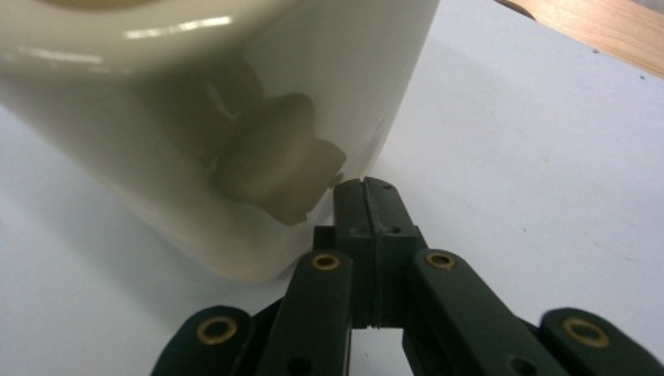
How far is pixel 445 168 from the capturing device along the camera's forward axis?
14.9cm

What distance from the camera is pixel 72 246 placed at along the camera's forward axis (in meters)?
0.123

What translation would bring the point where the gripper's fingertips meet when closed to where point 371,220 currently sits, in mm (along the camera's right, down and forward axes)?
(1, 2, -28)

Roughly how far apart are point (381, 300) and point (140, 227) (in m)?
0.098

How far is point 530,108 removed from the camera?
16.8cm

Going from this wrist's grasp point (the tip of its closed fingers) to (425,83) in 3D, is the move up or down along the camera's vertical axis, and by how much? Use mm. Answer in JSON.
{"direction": "up", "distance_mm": 58}

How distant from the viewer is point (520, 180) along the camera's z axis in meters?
0.150

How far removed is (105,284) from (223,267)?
0.050m

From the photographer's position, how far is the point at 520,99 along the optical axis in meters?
0.170

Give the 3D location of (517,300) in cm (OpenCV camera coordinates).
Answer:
(7.0, 4.2, 12.7)

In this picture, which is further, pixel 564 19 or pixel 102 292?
pixel 564 19

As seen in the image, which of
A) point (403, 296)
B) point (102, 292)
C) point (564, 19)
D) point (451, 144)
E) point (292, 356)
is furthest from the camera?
point (564, 19)

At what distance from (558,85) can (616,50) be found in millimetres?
89

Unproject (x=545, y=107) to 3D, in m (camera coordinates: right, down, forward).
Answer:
(0.107, -0.040, 0.169)

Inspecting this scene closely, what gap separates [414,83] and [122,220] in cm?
14.1

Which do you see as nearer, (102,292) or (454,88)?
(102,292)

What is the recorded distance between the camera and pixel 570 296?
0.130 metres

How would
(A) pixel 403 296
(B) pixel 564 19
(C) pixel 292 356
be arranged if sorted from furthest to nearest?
(B) pixel 564 19 → (A) pixel 403 296 → (C) pixel 292 356

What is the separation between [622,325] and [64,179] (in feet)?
0.723

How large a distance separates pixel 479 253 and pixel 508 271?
0.041 ft

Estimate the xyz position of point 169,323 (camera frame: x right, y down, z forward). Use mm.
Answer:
(-55, 46, 115)

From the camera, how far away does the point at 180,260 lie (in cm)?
12.4

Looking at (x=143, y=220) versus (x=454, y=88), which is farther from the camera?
(x=454, y=88)

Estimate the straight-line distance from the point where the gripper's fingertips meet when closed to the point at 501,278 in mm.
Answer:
66

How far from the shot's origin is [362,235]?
0.257 feet

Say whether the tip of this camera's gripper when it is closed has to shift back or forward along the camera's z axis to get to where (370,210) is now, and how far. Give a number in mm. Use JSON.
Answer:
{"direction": "back", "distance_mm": 23}

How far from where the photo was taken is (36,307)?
0.114 m
